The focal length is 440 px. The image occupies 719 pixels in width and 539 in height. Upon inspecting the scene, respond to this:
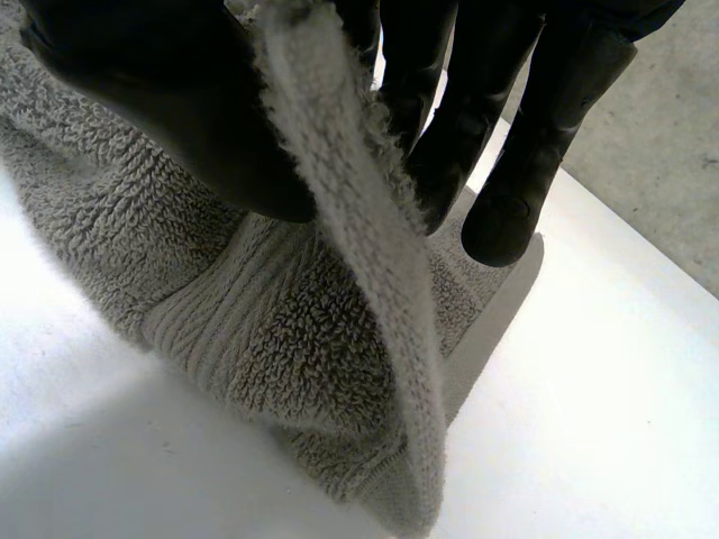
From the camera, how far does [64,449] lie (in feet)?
0.379

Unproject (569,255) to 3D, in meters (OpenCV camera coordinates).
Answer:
(0.179, -0.009, 0.369)

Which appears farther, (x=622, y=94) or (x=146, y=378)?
(x=622, y=94)

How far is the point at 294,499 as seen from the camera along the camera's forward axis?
0.435 feet

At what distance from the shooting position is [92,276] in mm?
142

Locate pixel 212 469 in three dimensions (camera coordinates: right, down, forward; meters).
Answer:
(-0.041, 0.059, 0.128)

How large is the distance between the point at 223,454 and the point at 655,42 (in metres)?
0.612

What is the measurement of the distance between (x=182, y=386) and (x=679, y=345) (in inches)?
15.16

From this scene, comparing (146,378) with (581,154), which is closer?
(146,378)

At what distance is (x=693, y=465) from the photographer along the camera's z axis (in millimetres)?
249

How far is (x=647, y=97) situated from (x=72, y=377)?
62.2 cm

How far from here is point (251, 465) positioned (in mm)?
133

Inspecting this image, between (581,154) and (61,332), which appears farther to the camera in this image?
(581,154)

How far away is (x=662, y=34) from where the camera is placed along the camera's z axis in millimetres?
492

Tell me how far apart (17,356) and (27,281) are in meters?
0.027

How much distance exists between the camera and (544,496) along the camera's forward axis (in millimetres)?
181

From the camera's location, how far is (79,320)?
5.48 inches
